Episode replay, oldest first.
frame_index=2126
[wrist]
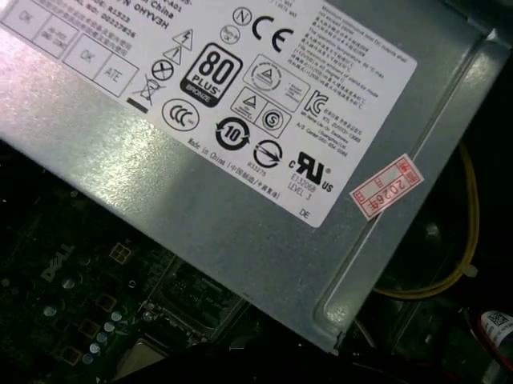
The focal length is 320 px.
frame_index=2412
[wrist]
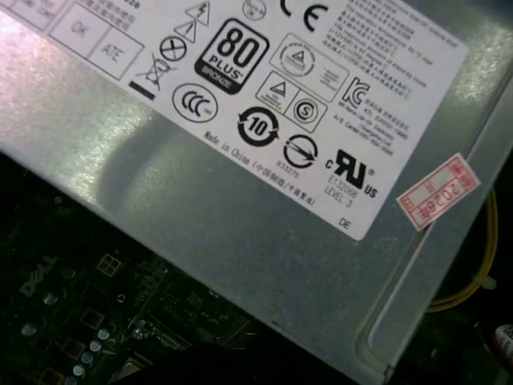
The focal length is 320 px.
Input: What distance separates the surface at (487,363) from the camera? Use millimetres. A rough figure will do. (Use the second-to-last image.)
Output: 213 millimetres
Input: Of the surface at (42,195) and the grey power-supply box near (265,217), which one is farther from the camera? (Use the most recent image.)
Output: the surface at (42,195)
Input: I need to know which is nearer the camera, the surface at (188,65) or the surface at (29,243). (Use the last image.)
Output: the surface at (188,65)
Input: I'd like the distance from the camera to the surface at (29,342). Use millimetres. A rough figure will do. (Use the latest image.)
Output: 176 millimetres
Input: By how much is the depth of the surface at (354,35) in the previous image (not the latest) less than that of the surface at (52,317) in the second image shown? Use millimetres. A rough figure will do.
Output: 110 millimetres
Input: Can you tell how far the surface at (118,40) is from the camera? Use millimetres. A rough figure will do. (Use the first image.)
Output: 65 millimetres
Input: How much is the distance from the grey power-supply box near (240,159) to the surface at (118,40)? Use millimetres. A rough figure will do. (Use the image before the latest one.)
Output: 35 millimetres
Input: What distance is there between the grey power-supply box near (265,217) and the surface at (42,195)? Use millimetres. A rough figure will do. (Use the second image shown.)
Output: 178 millimetres
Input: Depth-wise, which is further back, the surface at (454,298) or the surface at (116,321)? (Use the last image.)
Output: the surface at (116,321)
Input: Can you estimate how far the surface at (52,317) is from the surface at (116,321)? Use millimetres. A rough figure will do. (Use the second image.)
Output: 36 millimetres
